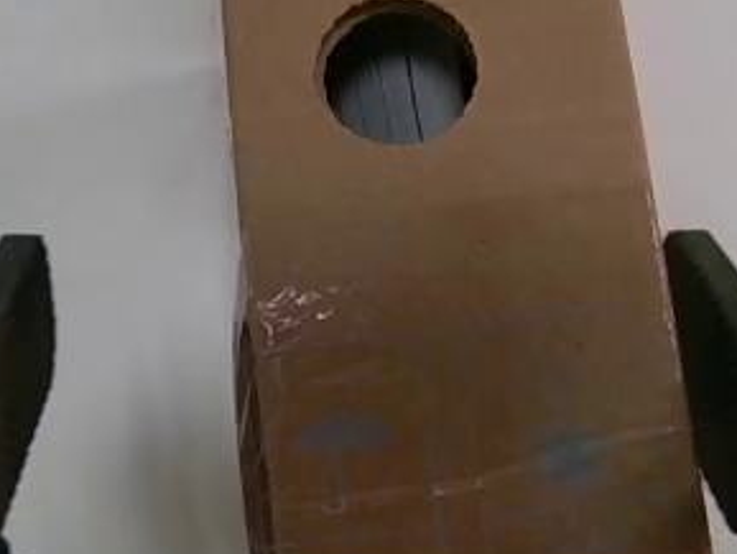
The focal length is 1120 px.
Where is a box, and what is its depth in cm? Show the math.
Location: (473, 486)
Endpoints: (239, 208), (640, 146)
Span in the image = sqrt((640 - 239)**2 + (208 - 146)**2) = 406 px
True span ~ 4.8 cm
Depth = focal length * true span / span in the image = 1120 * 4.8 / 406 = 13.2 cm
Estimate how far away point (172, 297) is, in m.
0.370
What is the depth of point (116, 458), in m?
0.362
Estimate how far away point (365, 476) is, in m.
0.127
